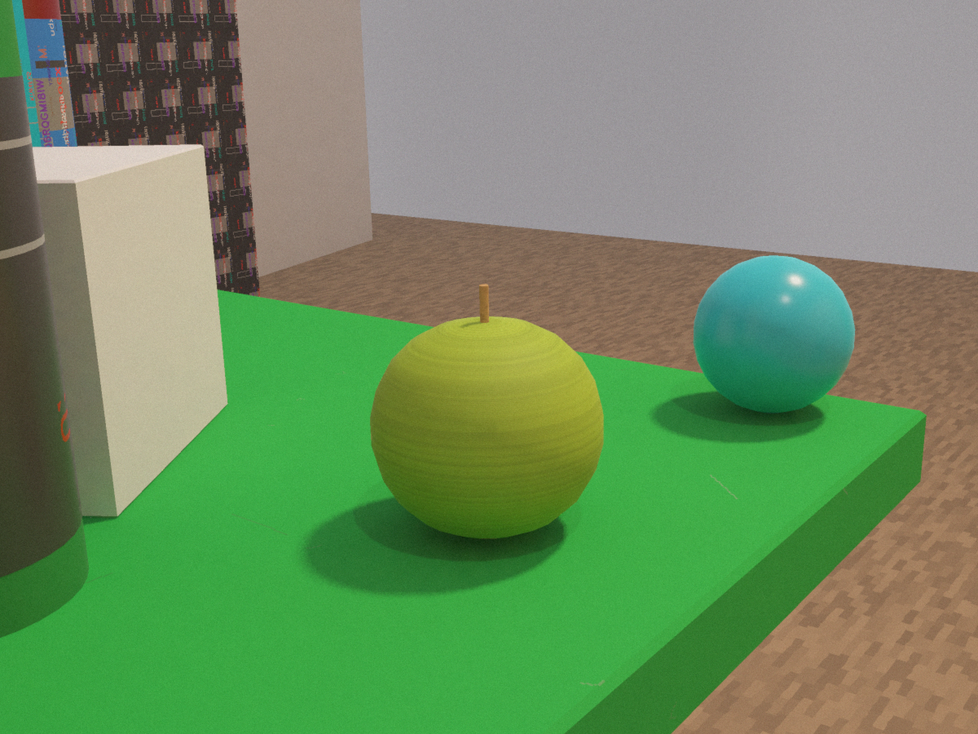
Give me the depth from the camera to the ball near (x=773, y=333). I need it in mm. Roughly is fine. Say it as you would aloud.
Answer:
Three hundred seventy-six millimetres.
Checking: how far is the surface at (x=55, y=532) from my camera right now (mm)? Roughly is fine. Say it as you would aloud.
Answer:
Two hundred seventy-four millimetres.
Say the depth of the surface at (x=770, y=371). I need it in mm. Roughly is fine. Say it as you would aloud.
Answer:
Three hundred eighty millimetres.
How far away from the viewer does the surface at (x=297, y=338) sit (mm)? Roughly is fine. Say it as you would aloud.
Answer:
Five hundred twenty-seven millimetres.
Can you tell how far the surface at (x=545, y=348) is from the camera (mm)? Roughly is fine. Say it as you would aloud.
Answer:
Two hundred ninety-three millimetres.
